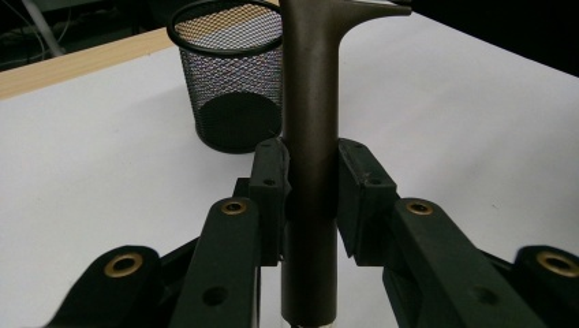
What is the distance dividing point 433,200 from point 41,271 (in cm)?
28.6

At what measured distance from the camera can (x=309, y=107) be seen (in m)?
0.100

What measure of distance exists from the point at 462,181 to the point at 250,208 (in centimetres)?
24.5

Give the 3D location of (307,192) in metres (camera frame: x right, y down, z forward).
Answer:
(0.006, 0.009, 0.101)

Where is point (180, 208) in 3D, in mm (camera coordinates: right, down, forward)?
(-83, 34, 225)

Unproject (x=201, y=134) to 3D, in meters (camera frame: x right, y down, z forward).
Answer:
(-0.078, -0.026, 0.263)

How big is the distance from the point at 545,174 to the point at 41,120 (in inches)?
18.58

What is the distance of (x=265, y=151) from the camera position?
9.8 cm

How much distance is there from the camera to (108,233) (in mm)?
209

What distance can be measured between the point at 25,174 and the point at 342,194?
269 millimetres

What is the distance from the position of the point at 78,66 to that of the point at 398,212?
1.450 ft

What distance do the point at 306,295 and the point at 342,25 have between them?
0.095 m

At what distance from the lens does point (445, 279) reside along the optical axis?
5.3 cm

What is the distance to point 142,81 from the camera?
0.326 meters

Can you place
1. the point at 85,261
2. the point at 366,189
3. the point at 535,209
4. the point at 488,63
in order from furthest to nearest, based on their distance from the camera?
the point at 488,63 → the point at 535,209 → the point at 85,261 → the point at 366,189

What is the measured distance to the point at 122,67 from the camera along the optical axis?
0.341 m

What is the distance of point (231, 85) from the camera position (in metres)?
0.209

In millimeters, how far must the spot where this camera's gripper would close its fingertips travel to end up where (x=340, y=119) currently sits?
200

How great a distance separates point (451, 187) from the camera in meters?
0.253

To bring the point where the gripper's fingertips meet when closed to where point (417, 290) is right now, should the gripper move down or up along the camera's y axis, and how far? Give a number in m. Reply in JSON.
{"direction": "down", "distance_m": 0.027}

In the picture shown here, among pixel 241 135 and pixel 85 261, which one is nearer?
pixel 85 261

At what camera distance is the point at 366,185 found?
8.0 cm

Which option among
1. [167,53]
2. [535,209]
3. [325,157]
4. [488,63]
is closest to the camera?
[325,157]

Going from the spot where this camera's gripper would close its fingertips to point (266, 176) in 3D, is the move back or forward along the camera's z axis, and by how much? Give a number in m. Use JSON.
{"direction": "back", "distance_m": 0.028}

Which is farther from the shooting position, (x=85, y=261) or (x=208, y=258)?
(x=85, y=261)

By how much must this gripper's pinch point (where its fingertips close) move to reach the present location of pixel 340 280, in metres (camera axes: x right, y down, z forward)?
(0.024, 0.075, 0.085)

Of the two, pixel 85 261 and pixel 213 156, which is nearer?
pixel 85 261
